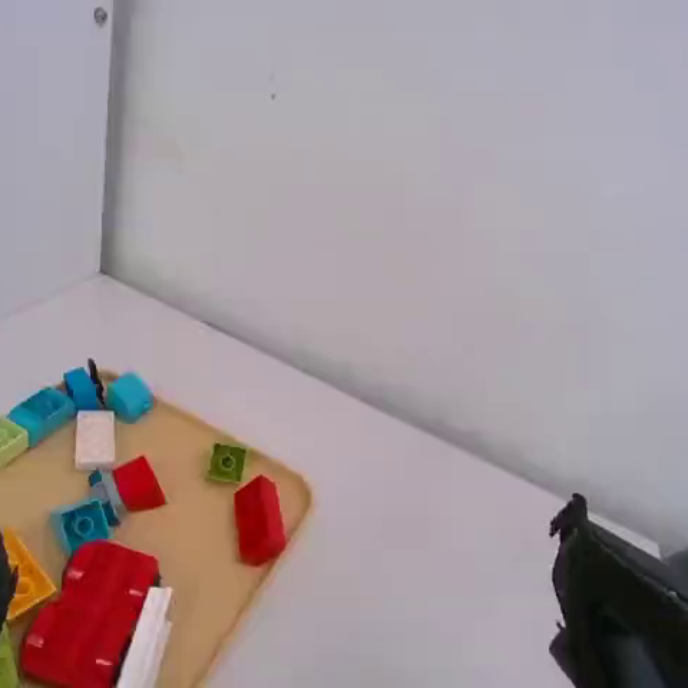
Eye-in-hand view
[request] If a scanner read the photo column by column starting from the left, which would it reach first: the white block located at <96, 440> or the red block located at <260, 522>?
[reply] The white block.
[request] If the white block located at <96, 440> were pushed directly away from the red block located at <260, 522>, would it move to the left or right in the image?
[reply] Left.
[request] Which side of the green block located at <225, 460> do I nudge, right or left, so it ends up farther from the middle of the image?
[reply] Right.
